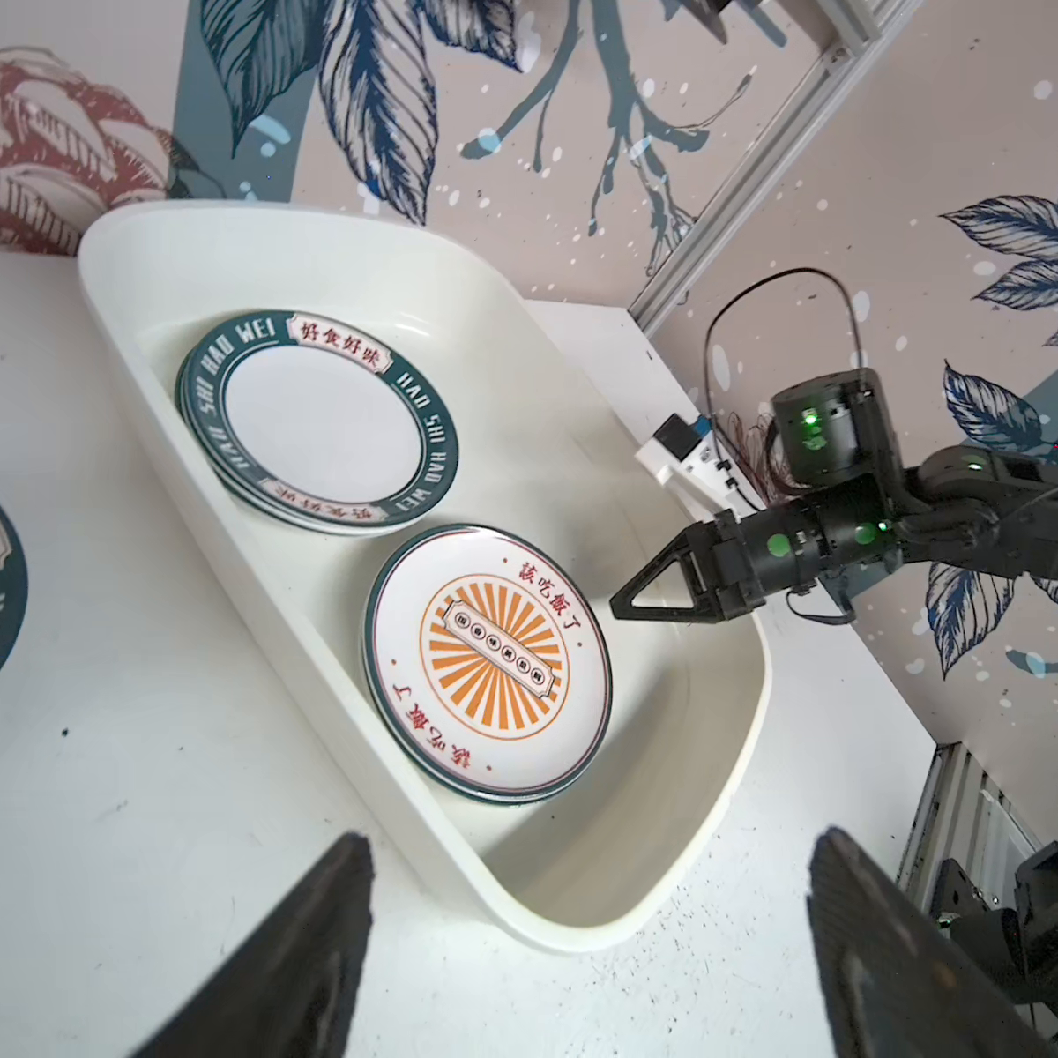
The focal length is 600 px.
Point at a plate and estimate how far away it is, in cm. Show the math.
Location: (483, 641)
Edge pixels: (426, 532), (548, 795)
Apparent span = √((548 − 426)² + (795 − 532)²) = 290 px
Physical span ≈ 18.1 cm
Distance from the camera = focal length × physical span / apparent span = 600 × 18.1 / 290 = 37.4 cm
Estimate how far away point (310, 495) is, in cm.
38.4
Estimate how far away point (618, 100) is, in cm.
60.4
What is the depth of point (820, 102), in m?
0.74
